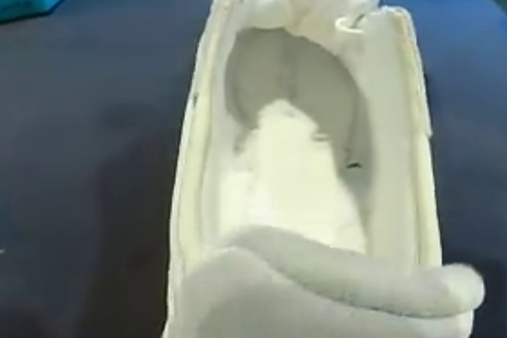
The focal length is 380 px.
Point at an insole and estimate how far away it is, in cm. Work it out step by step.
Location: (294, 174)
Edges: (236, 136), (355, 143)
Size in pixels = √((355 - 236)² + (143 - 136)²) = 119 px
True size ≈ 6.3 cm
Distance from the camera = focal length × true size / size in pixels = 380 × 6.3 / 119 = 20.1 cm
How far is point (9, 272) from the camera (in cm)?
16.3
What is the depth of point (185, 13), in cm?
32.1
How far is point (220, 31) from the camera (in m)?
0.102
